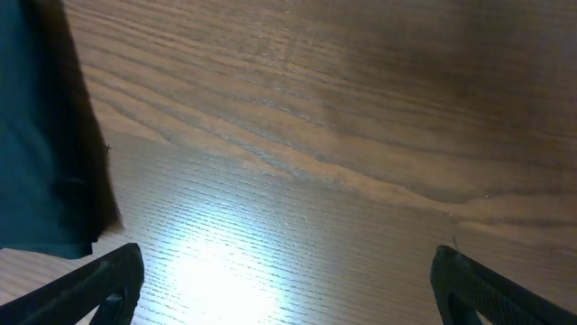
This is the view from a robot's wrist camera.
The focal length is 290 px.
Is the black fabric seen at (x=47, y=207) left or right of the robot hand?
Left
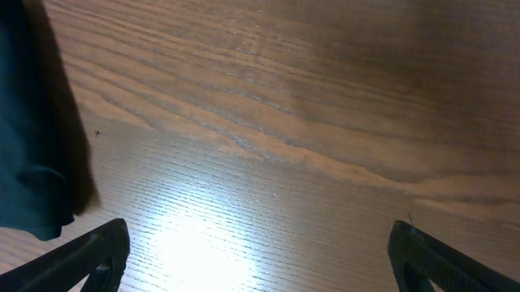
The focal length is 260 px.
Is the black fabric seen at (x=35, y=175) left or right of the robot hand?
Left
